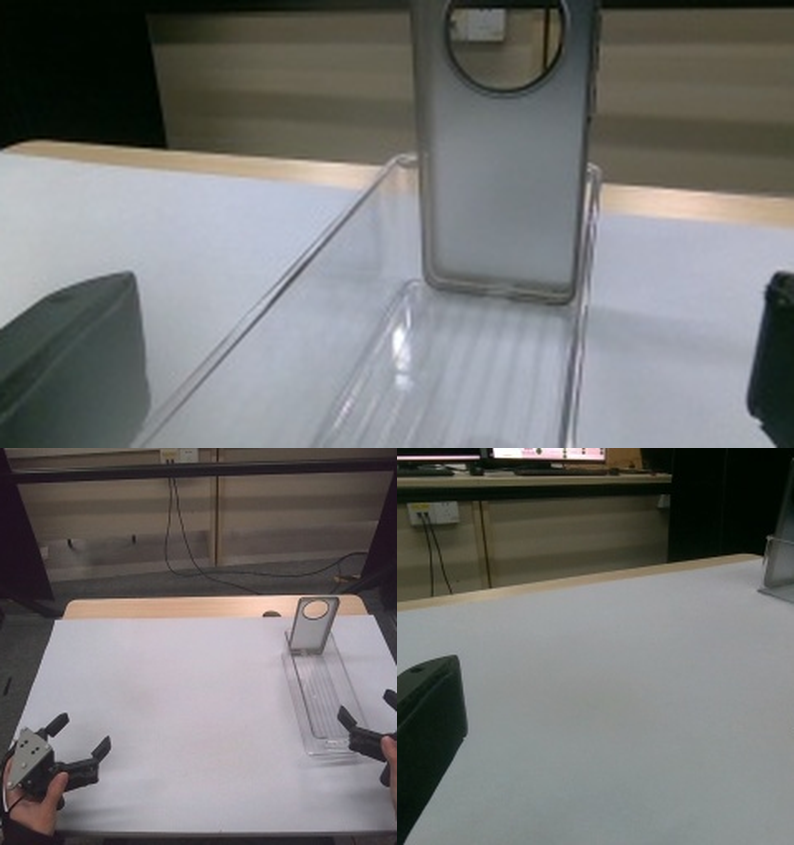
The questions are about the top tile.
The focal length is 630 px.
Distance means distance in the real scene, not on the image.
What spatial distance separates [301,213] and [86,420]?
36.9 cm

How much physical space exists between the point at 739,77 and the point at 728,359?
4.229ft

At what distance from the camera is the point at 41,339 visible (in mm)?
70

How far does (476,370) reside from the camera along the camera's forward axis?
0.905 feet

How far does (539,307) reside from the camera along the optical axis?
31.5 cm

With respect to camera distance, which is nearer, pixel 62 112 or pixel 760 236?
pixel 760 236

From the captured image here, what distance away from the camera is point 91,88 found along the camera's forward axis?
1.44m

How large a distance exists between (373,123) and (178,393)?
152.6 centimetres

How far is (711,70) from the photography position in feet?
4.51

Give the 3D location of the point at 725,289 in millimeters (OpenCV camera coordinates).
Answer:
(169, 34, 325)

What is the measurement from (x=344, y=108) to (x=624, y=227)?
1332 mm

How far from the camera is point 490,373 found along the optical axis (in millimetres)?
274

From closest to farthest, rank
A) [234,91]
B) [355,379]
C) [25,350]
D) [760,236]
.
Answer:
1. [25,350]
2. [355,379]
3. [760,236]
4. [234,91]

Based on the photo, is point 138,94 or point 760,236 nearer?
point 760,236

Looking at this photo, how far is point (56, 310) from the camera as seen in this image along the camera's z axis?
0.08 meters

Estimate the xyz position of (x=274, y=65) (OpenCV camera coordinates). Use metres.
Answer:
(-0.321, -0.413, 1.669)

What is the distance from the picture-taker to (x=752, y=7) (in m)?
0.98

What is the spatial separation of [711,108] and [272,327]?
144.0 centimetres

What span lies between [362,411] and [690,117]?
54.62 inches

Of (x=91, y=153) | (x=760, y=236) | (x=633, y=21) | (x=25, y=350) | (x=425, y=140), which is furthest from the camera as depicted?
(x=633, y=21)

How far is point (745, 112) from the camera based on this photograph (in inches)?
54.66

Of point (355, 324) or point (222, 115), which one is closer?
point (355, 324)

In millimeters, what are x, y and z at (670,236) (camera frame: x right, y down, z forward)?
(163, 8, 380)
